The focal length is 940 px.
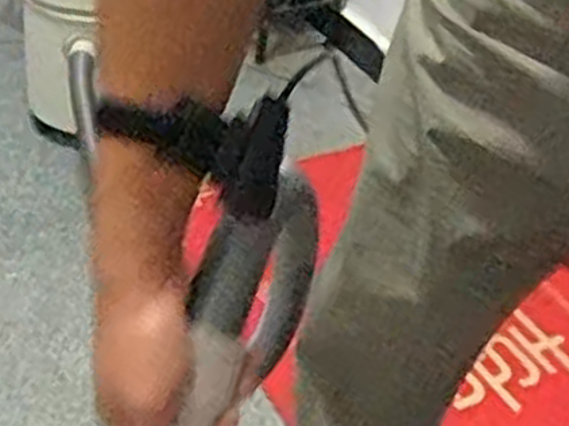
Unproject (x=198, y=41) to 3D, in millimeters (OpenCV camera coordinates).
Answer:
(-45, -91, 496)

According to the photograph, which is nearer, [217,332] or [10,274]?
[217,332]

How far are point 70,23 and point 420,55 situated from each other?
1030 mm

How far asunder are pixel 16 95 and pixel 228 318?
1322 millimetres

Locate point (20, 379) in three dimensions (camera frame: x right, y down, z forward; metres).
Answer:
(-0.348, 0.220, 1.228)

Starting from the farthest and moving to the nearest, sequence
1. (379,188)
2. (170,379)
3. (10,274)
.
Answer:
(10,274) → (379,188) → (170,379)

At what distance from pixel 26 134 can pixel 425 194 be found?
44.40 inches

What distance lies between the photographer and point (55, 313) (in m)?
1.303

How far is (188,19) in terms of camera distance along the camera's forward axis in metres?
0.489

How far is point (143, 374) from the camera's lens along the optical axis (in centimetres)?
49.0

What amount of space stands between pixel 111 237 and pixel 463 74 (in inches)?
9.93

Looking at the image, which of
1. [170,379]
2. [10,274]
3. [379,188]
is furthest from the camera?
[10,274]

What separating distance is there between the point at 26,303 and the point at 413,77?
844mm

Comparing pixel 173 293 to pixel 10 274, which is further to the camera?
pixel 10 274

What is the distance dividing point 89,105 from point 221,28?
0.992 m

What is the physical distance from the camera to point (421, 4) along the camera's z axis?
637mm

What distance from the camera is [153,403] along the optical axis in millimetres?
491

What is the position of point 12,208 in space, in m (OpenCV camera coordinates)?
(-0.437, -0.007, 1.486)

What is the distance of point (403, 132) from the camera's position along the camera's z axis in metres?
0.664

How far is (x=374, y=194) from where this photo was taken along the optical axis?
0.706m

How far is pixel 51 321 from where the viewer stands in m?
1.297

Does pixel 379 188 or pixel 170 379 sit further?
pixel 379 188

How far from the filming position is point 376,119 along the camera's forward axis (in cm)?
68.6
